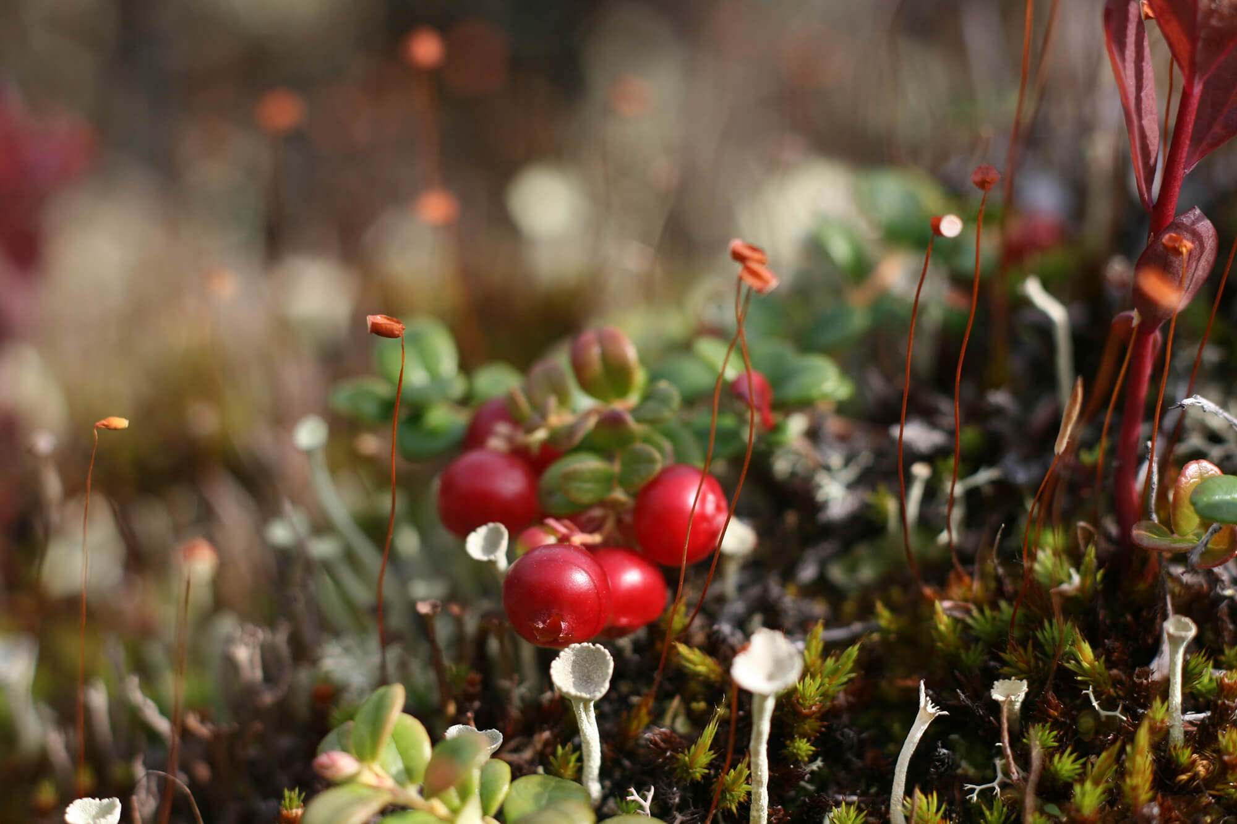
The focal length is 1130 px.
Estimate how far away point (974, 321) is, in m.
0.106
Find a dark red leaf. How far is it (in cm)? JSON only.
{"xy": [1168, 267], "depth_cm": 6.9}
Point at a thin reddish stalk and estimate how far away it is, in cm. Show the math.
Position in the image: (696, 500)
Endpoints: (644, 708), (741, 281)
Size in the image = √((741 − 644)² + (708 − 281)²) = 438 px
Physical size ≈ 3.0 cm
Distance = focal length × physical size ÷ size in the image = 1130 × 3.0 ÷ 438 = 7.7 cm
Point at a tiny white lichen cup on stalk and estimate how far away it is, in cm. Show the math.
Position in the image: (764, 687)
Endpoints: (754, 823), (769, 630)
Size in the image = √((769 − 754)² + (823 − 630)²) = 194 px
Physical size ≈ 1.1 cm
Distance = focal length × physical size ÷ size in the image = 1130 × 1.1 ÷ 194 = 6.4 cm
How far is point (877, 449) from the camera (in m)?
0.100
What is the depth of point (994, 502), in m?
0.092
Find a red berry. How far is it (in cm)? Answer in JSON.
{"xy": [556, 595], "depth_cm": 7.2}
